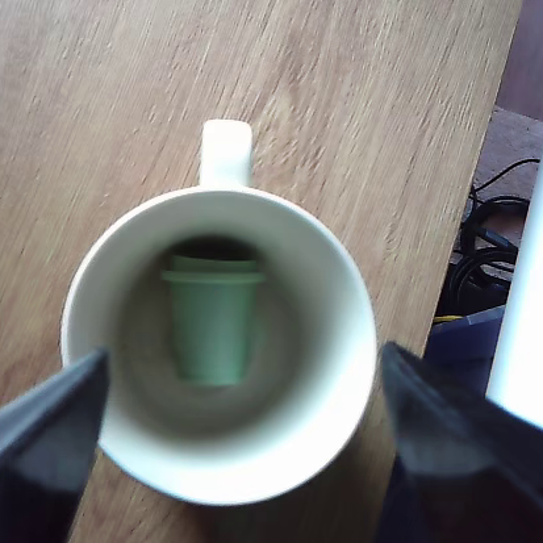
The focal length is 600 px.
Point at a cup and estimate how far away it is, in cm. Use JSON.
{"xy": [331, 292], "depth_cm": 17.5}
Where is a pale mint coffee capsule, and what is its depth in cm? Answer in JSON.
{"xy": [212, 325], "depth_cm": 20.3}
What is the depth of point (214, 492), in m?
0.150
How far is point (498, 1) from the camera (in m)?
0.270
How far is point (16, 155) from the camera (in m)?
0.243
